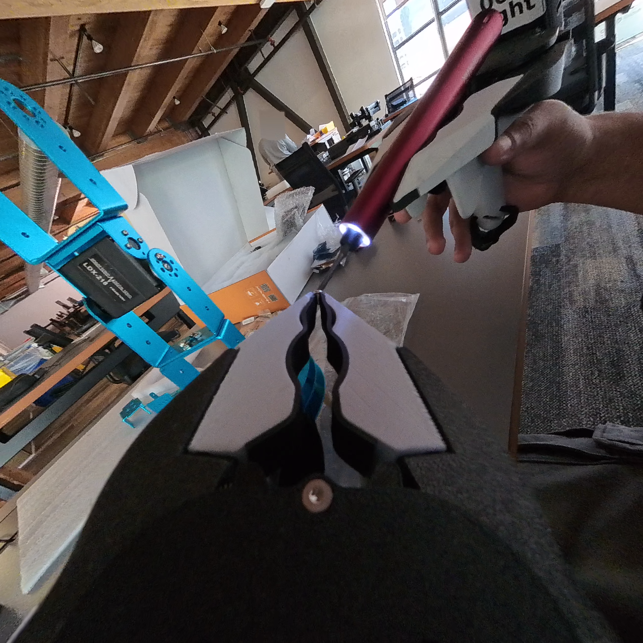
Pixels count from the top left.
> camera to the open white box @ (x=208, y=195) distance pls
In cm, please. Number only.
66.5
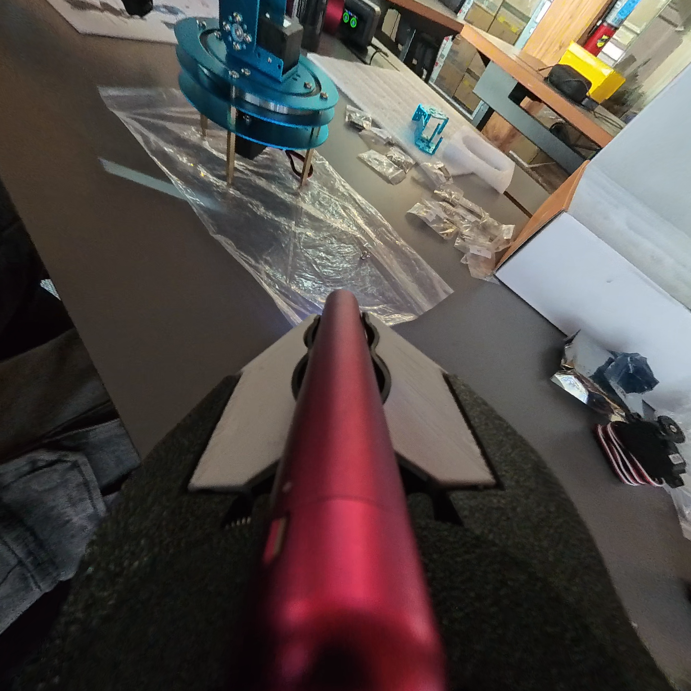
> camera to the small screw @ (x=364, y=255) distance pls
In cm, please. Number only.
26.8
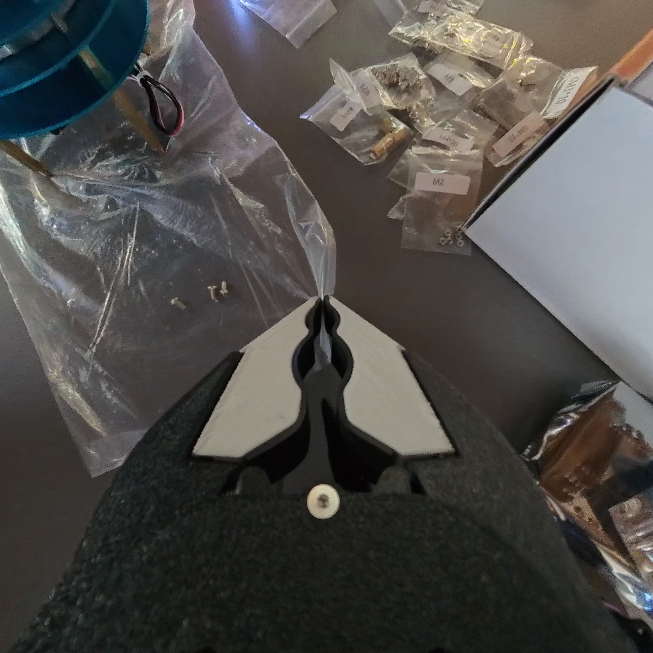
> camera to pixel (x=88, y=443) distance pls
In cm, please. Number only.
14.5
